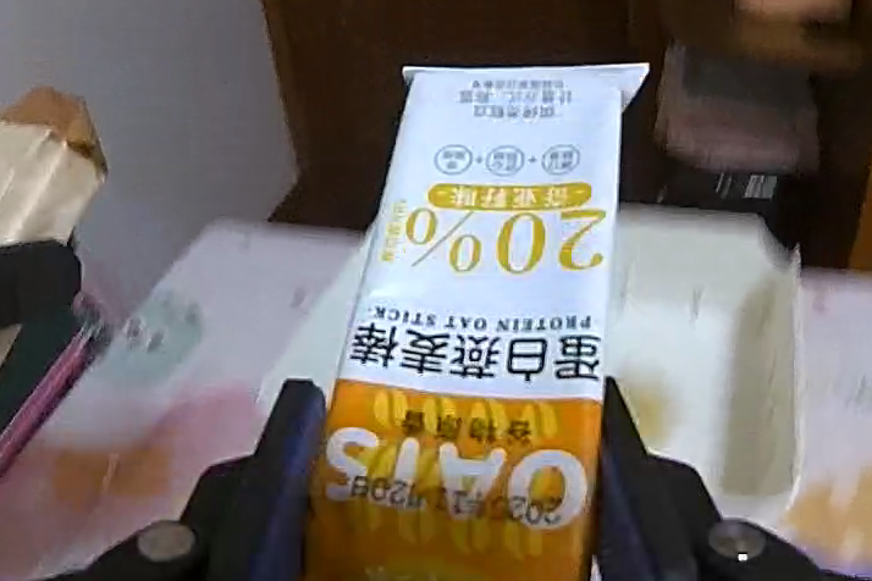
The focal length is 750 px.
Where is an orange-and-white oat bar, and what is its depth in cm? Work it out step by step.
Position in the image: (480, 376)
Endpoints: (339, 368), (605, 381)
Span in pixels = sqrt((605 - 339)^2 + (381 - 368)^2) = 266 px
Actual span: about 4.0 cm
Depth = focal length * actual span / span in pixels = 750 * 4.0 / 266 = 11.3 cm
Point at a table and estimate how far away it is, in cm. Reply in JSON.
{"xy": [871, 376], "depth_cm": 48.4}
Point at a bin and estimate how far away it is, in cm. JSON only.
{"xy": [738, 353], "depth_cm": 52.6}
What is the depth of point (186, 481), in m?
0.482
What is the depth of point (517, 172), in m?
0.123
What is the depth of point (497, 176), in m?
0.124
